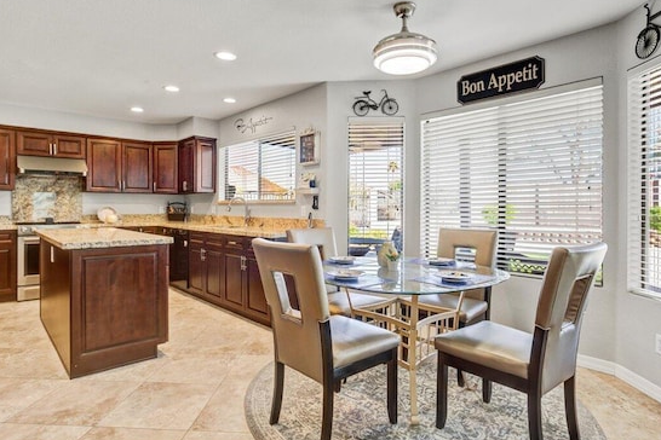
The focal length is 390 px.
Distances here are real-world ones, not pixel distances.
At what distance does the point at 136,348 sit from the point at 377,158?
8.98ft

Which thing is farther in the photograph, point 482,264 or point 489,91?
point 489,91

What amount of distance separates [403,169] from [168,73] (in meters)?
2.51

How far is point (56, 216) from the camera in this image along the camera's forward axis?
18.0 feet

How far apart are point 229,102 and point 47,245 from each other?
2.55 metres

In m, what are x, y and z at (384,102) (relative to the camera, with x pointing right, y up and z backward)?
(0.55, 1.20, -3.98)

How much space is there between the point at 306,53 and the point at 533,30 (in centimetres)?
175

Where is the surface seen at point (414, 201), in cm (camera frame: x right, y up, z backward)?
(85, 19, -395)

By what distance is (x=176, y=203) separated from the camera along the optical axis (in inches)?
253

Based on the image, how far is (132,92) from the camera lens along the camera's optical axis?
4476 mm

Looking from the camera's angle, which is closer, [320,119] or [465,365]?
[465,365]

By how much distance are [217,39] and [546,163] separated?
9.12 feet

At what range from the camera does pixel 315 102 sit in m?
4.22

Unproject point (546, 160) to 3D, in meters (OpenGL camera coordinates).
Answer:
(1.72, 0.48, -3.13)

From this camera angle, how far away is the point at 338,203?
4.05 m

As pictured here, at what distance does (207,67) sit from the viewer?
368 cm

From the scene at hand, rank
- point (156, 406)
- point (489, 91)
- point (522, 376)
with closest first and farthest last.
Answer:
point (522, 376) → point (156, 406) → point (489, 91)

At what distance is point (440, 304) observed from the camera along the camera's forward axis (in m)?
2.67

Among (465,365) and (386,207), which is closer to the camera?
(465,365)

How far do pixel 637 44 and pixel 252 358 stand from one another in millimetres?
3493

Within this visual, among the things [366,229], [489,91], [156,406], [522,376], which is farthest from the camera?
[366,229]

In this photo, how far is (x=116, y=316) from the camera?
2.83m

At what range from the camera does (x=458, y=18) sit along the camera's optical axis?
271cm
